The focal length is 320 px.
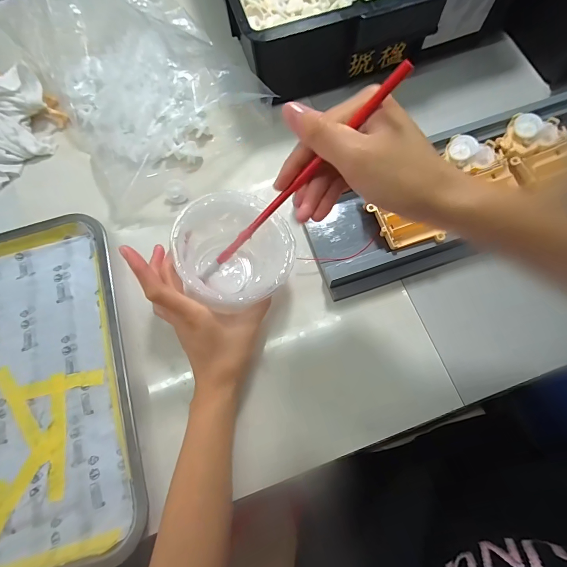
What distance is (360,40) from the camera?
0.377m

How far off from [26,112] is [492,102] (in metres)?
0.645

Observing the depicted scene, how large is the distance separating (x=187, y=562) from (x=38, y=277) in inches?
12.92

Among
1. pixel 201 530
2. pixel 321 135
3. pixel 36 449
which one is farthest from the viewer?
pixel 36 449

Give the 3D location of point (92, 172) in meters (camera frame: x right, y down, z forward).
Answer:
(-0.245, -0.142, 0.418)

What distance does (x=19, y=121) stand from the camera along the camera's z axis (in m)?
0.418

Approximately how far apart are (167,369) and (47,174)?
0.308 metres

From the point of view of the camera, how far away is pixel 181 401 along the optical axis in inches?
13.63

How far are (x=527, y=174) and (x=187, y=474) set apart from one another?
1.463 feet

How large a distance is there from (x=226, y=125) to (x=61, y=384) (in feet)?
1.188

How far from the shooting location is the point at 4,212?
41.2 cm

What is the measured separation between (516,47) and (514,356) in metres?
0.428

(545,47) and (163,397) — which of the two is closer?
(163,397)

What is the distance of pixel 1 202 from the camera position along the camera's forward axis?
413mm

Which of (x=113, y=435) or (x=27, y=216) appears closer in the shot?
(x=113, y=435)

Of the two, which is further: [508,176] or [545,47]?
[545,47]

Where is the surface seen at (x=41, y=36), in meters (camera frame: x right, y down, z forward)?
(-0.284, -0.290, 0.382)

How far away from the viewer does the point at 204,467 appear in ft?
0.903

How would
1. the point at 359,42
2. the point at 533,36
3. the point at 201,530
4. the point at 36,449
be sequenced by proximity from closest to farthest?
1. the point at 201,530
2. the point at 36,449
3. the point at 359,42
4. the point at 533,36

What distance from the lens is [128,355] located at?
1.121 ft

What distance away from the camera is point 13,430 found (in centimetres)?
32.8

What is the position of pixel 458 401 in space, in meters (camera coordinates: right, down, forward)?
(0.175, 0.117, 0.323)

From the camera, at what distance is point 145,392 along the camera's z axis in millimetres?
333
